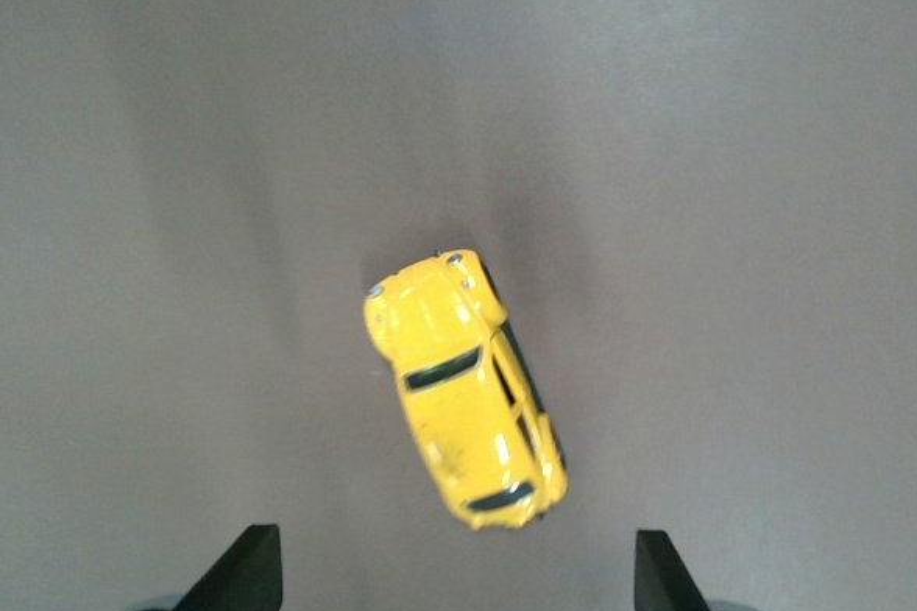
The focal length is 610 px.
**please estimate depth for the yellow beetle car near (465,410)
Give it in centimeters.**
20.1 centimeters

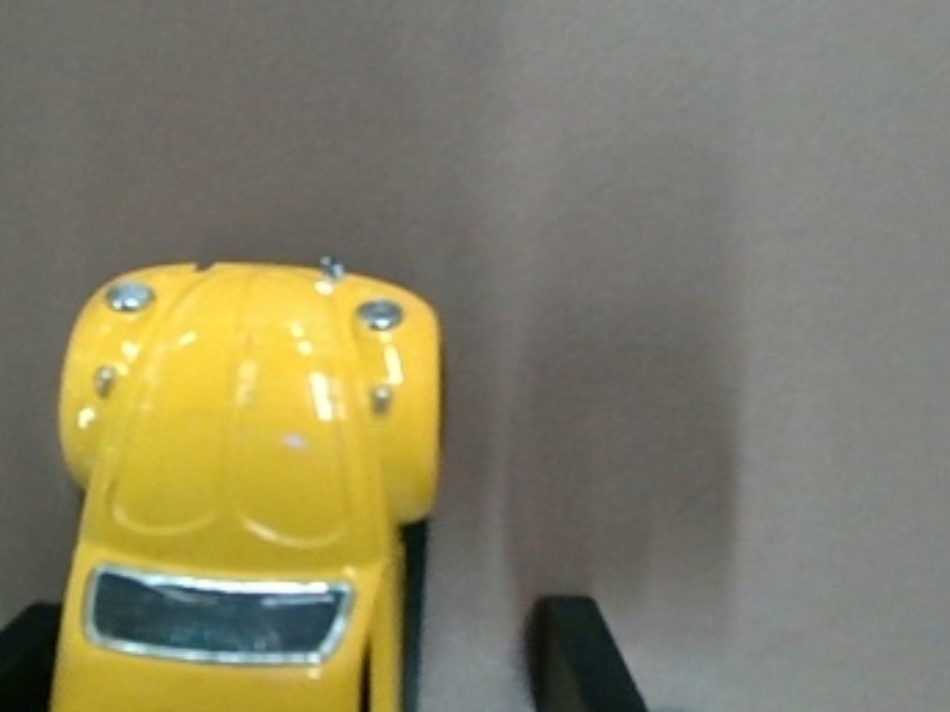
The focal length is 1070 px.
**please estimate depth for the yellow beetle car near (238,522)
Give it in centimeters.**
11.3 centimeters

